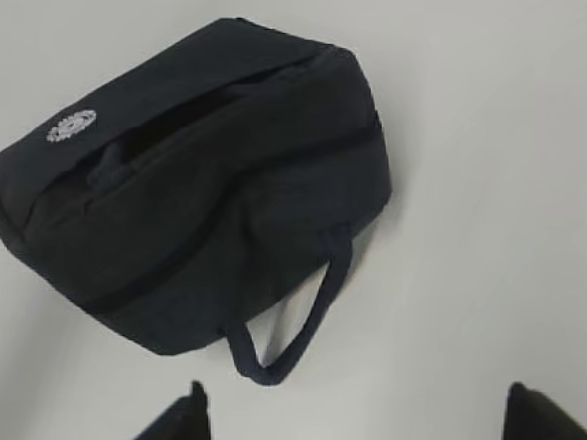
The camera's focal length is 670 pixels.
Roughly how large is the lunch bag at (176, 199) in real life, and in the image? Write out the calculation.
Real size ≈ 22.6 cm
Opposite edges: (103, 323), (277, 30)
Size in the image = √((277 - 103)² + (323 - 30)²) = 341 px
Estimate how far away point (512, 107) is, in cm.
58.4
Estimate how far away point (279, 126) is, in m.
0.385
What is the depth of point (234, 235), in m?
0.397
